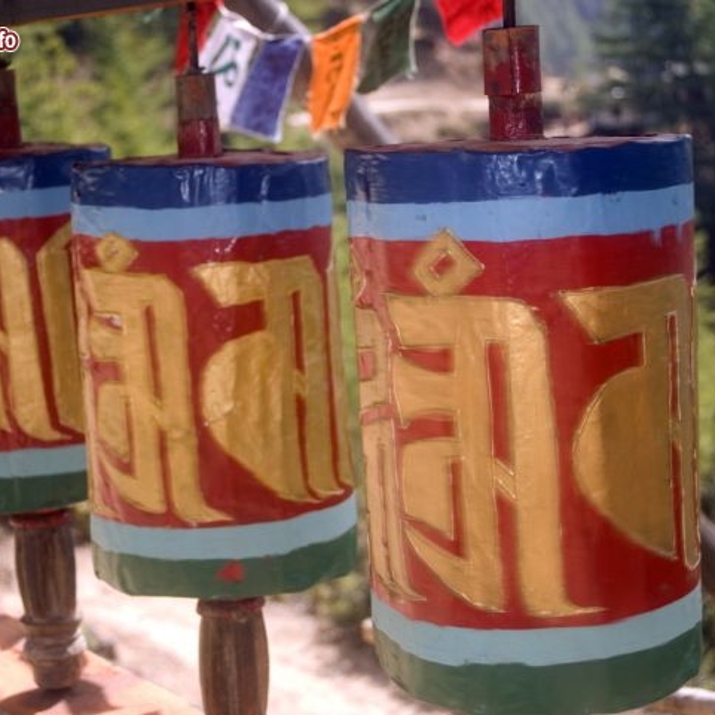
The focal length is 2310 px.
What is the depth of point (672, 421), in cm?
173.8
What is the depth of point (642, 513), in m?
1.73
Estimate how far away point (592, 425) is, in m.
1.70
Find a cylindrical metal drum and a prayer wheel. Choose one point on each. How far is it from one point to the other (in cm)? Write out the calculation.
Cylindrical metal drum: pixel (211, 375), depth ≈ 200.7 cm
Prayer wheel: pixel (5, 350), depth ≈ 228.6 cm
Offset across the image ≈ 22.0 cm
Depth offset = 228.6 - 200.7 = 27.9 cm
Total distance = sqrt(offset across the image^2 + depth offset^2) = sqrt(22.0^2 + 27.9^2) = 35.5 cm
